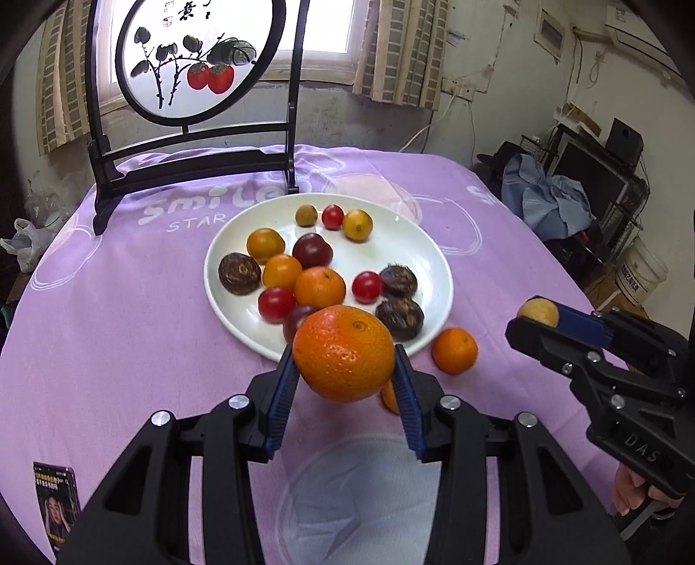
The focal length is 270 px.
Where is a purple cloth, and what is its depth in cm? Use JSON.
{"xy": [117, 336], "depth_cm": 19.3}
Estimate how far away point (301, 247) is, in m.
0.260
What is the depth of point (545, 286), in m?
0.332
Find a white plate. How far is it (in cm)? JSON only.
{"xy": [396, 240], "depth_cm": 33.6}
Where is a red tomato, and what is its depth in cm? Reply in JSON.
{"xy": [368, 283], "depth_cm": 25.0}
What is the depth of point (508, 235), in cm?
40.0
